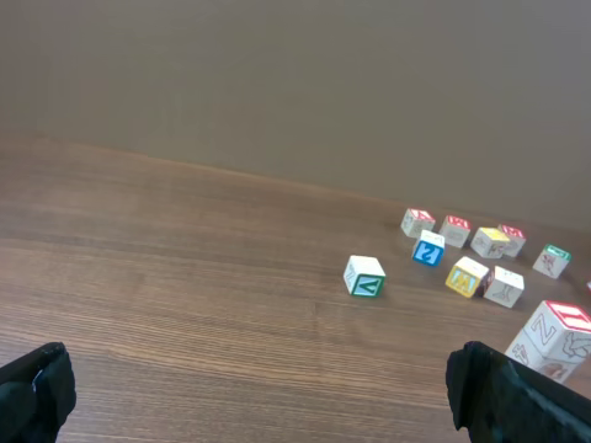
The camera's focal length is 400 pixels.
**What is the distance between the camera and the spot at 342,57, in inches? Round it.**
21 in

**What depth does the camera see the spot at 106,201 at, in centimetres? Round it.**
46 cm

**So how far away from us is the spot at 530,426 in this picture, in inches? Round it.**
3 in

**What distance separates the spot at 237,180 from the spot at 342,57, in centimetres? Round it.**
22 cm

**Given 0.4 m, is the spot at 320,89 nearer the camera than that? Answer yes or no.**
no

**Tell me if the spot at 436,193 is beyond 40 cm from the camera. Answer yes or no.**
yes

